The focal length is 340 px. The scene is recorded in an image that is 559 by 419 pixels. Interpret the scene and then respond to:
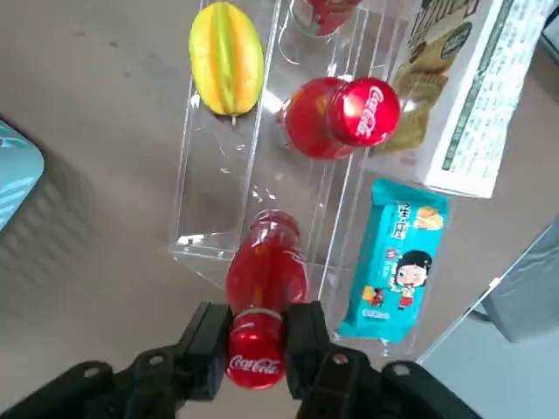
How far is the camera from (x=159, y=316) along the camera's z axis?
0.427 metres

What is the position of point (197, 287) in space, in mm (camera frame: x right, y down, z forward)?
(-106, 94, 423)

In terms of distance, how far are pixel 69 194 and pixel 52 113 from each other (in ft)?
0.291

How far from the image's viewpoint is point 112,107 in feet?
1.209

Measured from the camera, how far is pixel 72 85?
360 millimetres

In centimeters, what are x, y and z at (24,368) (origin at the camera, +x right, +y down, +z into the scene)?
(-32.6, 19.7, 42.4)

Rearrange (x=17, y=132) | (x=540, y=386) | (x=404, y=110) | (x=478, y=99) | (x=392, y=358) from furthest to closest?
(x=540, y=386) > (x=392, y=358) > (x=17, y=132) > (x=404, y=110) > (x=478, y=99)

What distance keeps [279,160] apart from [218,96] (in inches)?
4.08

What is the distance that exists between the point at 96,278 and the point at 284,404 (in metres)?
0.305

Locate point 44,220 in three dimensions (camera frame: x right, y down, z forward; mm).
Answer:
(-274, 8, 388)

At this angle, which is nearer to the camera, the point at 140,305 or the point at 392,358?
the point at 140,305

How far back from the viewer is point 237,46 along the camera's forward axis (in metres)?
0.312

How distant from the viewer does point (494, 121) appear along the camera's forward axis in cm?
15.3

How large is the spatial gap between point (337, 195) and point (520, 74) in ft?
0.890

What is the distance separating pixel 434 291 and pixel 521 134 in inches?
8.91

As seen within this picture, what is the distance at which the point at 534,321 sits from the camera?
836mm

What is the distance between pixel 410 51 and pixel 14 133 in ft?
1.265

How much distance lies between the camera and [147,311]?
424 millimetres

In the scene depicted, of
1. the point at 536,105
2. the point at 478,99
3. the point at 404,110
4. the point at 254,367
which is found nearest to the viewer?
the point at 254,367

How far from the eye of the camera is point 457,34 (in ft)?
0.545

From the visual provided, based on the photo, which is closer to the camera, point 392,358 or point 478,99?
point 478,99

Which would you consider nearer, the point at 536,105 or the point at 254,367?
the point at 254,367

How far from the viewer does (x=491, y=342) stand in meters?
0.850
